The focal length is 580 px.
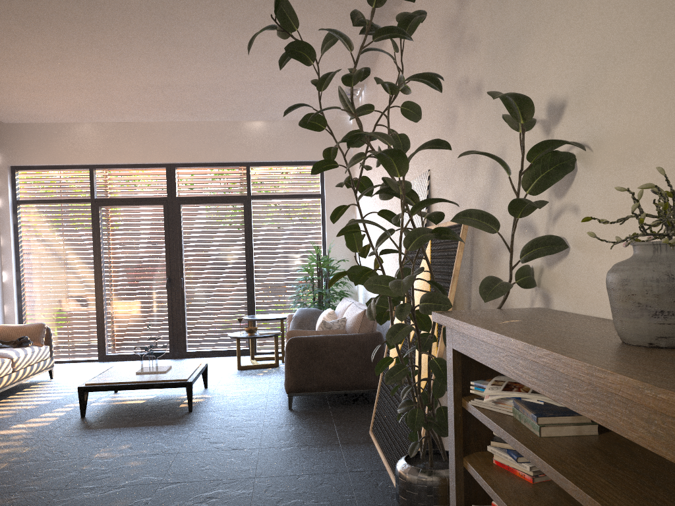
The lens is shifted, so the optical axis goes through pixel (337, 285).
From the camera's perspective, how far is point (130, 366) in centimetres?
634

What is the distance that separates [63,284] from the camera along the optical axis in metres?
8.66

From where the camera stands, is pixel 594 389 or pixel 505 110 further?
pixel 505 110

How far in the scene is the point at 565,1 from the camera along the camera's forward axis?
2108 mm

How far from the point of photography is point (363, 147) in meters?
7.61

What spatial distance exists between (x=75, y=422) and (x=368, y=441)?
107 inches

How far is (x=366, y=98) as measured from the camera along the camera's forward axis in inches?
282

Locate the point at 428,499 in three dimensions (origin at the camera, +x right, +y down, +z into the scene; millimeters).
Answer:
(420, 995, 2704)

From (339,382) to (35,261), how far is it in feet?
18.4

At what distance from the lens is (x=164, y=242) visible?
8.76 metres

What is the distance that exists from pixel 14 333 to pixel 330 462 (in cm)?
503

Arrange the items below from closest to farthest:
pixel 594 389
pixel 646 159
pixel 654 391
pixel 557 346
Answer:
pixel 654 391, pixel 594 389, pixel 557 346, pixel 646 159

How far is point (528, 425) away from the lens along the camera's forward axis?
181 cm

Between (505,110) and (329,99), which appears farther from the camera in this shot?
(329,99)

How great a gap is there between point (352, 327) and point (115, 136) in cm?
508

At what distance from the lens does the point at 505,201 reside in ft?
9.02

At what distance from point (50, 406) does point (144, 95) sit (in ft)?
12.1

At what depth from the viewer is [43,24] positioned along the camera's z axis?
4846mm

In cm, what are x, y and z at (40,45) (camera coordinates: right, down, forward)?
(-269, -217, 528)

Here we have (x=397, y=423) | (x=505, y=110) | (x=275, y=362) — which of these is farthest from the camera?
(x=275, y=362)

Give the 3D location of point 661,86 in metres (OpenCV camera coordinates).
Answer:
(0.88, -0.54, 1.59)

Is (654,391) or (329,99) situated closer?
(654,391)

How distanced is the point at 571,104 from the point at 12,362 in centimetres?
628
